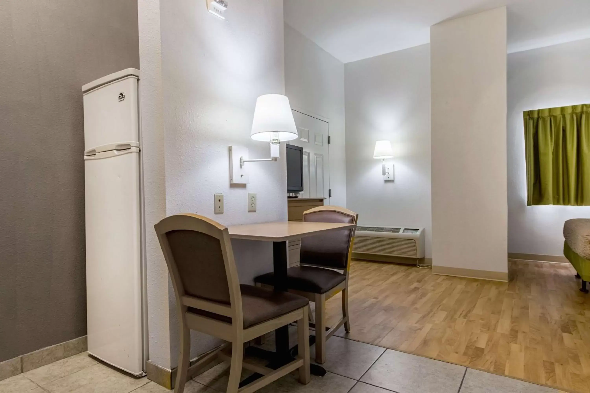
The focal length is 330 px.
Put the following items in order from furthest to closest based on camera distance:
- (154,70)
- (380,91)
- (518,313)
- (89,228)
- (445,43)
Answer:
(380,91)
(445,43)
(518,313)
(89,228)
(154,70)

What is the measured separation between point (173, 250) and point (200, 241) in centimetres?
21

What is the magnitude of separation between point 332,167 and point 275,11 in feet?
9.36

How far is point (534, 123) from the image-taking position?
463cm

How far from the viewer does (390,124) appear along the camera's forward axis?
16.3 ft

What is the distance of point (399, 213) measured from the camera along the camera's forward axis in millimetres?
4891

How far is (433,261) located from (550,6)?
3135mm

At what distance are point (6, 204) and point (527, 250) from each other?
5832mm

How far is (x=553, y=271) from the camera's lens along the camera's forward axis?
409 centimetres

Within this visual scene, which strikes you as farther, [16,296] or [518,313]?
[518,313]

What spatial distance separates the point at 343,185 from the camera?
535cm

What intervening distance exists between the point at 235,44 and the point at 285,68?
1.95m

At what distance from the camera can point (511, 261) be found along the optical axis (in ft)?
15.6

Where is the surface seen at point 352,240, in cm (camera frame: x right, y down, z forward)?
(39, 30, 221)

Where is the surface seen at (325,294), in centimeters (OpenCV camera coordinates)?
(18, 57, 191)

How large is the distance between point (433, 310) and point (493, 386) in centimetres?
118

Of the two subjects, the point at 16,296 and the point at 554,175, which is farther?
the point at 554,175

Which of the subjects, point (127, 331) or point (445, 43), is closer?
point (127, 331)

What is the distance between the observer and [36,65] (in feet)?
6.36

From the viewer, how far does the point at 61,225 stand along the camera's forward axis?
203 cm

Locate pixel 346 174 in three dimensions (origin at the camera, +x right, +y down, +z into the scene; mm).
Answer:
(857, -374, 5406)

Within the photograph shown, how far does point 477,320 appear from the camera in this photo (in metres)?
2.55

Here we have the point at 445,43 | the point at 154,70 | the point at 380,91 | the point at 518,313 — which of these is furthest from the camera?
the point at 380,91
